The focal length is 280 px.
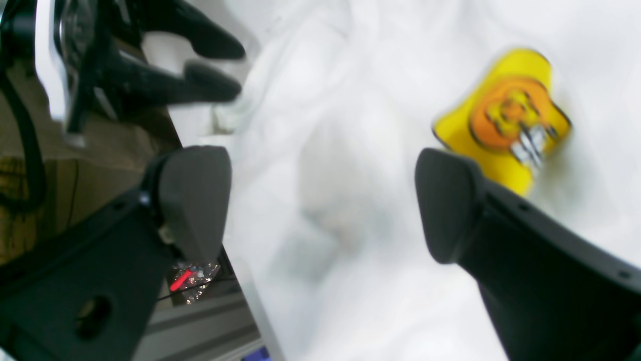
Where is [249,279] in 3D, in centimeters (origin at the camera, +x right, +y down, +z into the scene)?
(-7.0, 9.6, 26.8)

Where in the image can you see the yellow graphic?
[503, 121]

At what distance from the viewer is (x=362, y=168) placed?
262 millimetres

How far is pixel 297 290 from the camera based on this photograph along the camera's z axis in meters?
0.26

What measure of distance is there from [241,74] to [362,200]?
0.643ft

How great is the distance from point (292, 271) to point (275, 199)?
0.234 ft

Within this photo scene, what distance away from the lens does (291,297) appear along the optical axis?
0.26 m

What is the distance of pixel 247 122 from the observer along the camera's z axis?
300mm

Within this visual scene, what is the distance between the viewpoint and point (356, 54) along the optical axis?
0.903ft

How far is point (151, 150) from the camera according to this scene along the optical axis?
2.901 ft

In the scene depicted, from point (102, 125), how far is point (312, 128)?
790 millimetres

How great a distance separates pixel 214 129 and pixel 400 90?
0.21 meters

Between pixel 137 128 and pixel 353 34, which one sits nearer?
pixel 353 34

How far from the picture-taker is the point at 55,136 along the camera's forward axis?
2.262 feet

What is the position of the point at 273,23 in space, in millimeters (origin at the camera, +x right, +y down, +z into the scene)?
(-54, -176, 307)

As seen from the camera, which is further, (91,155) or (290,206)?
(91,155)

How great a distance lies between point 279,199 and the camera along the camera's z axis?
277 mm
